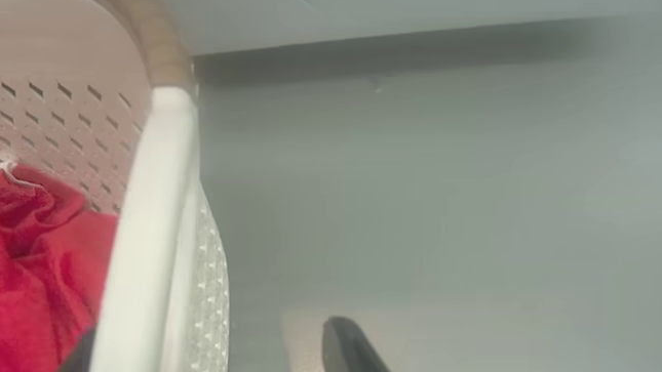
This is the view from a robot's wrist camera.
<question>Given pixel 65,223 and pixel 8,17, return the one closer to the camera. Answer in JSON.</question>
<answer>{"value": "pixel 8,17"}</answer>
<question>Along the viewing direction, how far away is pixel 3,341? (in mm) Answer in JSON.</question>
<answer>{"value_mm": 160}</answer>
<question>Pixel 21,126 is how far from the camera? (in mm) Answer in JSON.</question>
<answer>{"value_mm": 180}</answer>
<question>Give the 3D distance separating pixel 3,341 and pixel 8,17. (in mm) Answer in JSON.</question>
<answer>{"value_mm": 111}</answer>
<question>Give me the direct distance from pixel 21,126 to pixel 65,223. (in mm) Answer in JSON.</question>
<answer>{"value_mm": 43}</answer>
